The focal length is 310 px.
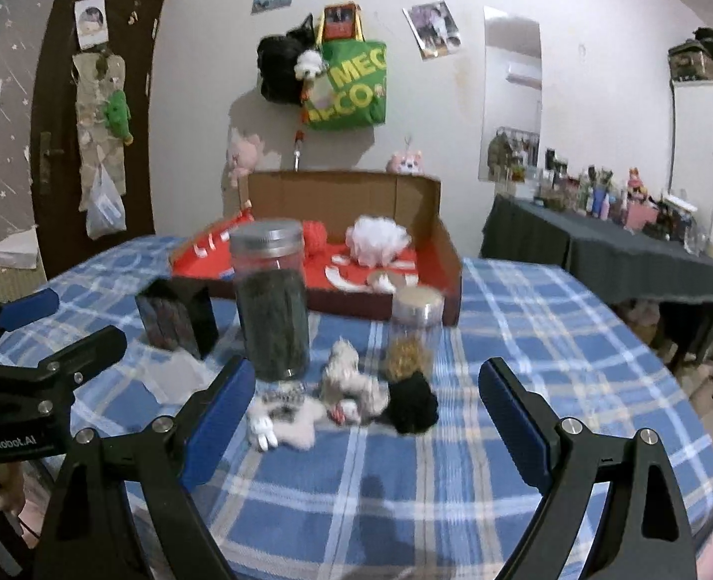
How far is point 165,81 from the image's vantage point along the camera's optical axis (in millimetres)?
1176

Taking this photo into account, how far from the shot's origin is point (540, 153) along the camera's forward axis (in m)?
1.17

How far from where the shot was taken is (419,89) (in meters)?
1.13

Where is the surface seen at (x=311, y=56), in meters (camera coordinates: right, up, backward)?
(-0.181, 0.887, -0.927)

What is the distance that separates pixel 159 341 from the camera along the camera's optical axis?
0.863 feet

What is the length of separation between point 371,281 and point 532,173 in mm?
1209

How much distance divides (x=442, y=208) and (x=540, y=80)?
835mm

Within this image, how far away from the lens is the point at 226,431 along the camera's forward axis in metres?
0.09

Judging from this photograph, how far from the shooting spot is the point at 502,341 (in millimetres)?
311

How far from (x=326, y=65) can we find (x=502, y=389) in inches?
49.56

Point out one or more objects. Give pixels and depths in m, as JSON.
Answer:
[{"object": "cream plush", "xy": [350, 380], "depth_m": 0.216}, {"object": "black pompom", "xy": [413, 402], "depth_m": 0.202}, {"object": "small jar", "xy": [413, 332], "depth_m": 0.232}, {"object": "cluttered dark side table", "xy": [608, 252], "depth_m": 0.665}, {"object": "white puff", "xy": [378, 239], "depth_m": 0.468}, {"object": "white plush", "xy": [288, 420], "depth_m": 0.204}]

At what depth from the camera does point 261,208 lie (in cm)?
56.8

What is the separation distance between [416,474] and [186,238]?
0.66m

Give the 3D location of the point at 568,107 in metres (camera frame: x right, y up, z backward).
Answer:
(1.027, 0.875, -1.037)

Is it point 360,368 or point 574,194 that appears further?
point 574,194

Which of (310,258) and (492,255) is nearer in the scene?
(310,258)

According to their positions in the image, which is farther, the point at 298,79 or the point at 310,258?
the point at 298,79

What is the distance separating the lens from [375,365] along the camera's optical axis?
0.921 ft
